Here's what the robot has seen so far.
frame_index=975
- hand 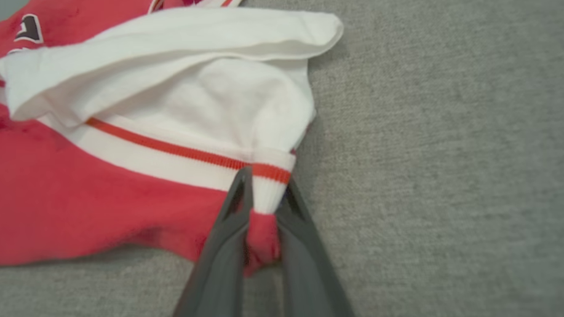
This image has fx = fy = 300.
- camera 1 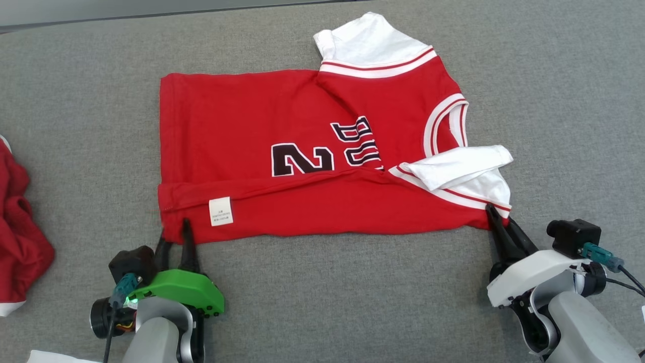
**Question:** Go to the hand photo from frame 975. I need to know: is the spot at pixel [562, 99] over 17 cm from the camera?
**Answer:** No

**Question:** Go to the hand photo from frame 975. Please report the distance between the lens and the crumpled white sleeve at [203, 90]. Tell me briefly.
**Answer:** About 10.7 cm from the camera.

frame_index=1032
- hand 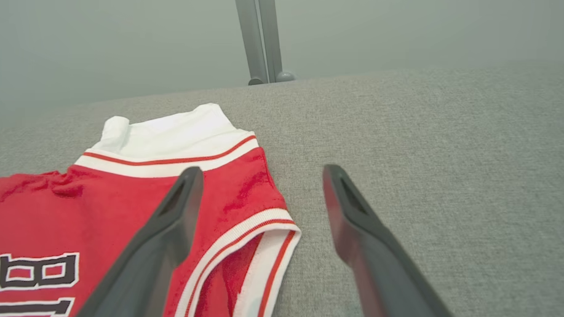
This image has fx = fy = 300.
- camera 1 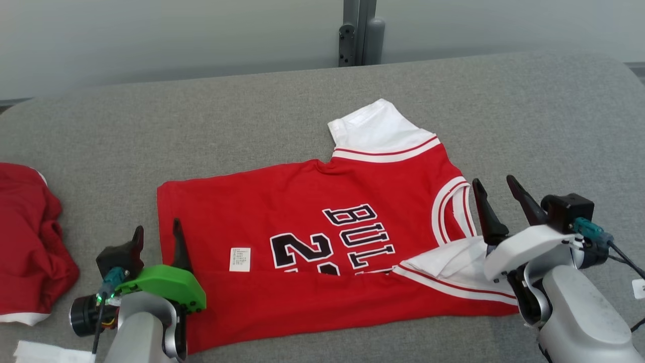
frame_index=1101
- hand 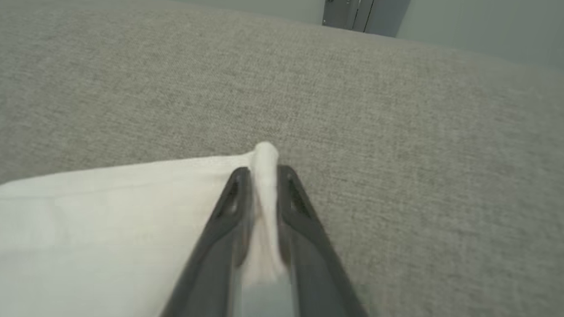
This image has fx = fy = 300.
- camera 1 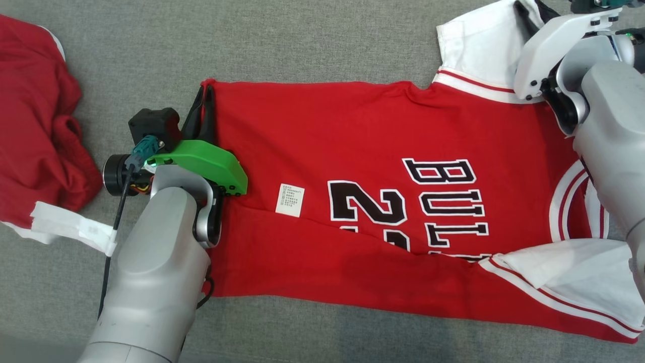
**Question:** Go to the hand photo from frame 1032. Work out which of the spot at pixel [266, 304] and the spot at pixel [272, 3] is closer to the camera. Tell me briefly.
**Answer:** I'd say the spot at pixel [266, 304].

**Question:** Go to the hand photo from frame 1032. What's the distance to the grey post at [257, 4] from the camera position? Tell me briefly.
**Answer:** It's roughly 58.6 cm from the lens.

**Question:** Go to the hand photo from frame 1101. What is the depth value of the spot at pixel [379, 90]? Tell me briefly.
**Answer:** Looks like 13.9 cm.

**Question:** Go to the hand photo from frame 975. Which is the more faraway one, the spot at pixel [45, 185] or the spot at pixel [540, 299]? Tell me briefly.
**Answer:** The spot at pixel [45, 185] sits farther back.

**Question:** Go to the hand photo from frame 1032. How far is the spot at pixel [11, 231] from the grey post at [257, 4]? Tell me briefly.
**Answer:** Somewhere around 54.6 cm.

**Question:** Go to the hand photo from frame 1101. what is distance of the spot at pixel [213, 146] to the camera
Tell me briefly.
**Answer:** 11.1 cm.

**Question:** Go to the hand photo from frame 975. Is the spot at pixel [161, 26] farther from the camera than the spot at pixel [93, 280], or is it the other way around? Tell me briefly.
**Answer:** Farther: the spot at pixel [161, 26]

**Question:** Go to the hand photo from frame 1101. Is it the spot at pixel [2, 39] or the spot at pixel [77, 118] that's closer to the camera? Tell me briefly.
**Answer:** Going with the spot at pixel [77, 118].

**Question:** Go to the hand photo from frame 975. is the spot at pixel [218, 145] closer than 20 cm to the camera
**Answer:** Yes

